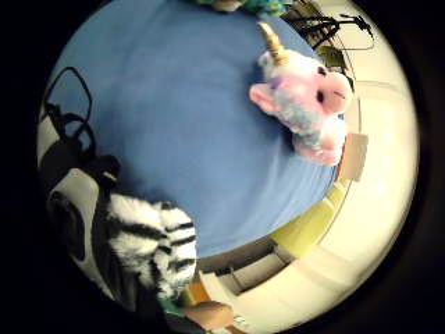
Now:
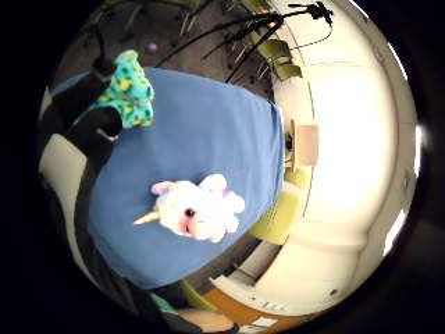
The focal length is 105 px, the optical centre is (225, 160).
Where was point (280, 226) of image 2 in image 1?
[304, 237]
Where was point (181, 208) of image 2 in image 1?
[316, 61]
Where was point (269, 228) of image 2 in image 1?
[294, 236]
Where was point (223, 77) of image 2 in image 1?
hidden
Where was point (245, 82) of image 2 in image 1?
hidden
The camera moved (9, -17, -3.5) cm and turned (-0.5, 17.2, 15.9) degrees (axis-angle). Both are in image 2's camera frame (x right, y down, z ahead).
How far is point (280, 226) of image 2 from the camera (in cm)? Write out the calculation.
In image 1: (304, 237)
Lens distortion: too large to triangulate
Depth by eye ≈ 77.8 cm
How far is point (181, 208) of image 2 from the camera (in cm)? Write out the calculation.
In image 1: (316, 61)
Lens distortion: too large to triangulate
Depth by eye ≈ 10.5 cm
